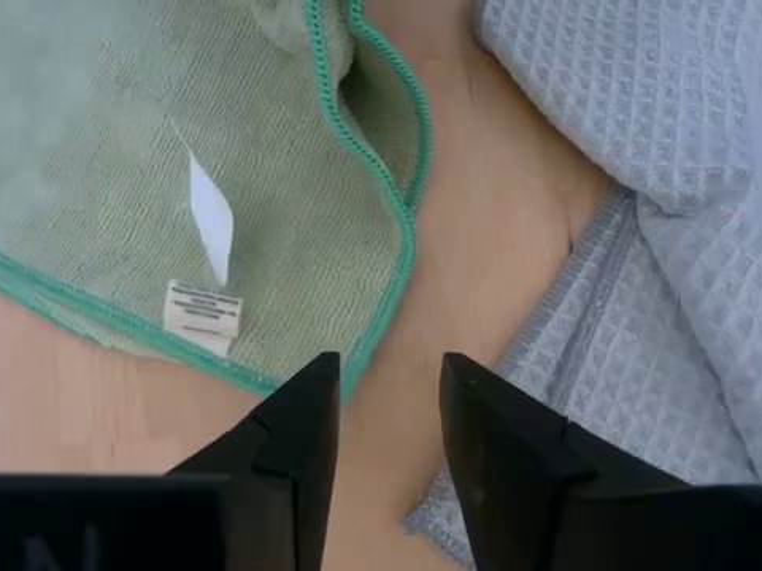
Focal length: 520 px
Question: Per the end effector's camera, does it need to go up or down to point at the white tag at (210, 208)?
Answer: Up.

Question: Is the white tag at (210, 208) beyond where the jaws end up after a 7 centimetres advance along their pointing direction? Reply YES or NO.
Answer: YES.

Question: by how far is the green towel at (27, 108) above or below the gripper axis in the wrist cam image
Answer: 5.4 centimetres up.

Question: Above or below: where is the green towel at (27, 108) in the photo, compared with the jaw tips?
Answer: Above.

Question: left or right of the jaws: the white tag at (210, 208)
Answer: Left.

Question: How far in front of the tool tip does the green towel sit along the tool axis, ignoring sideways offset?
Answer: 12.4 centimetres.

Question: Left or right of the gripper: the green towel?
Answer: Left.

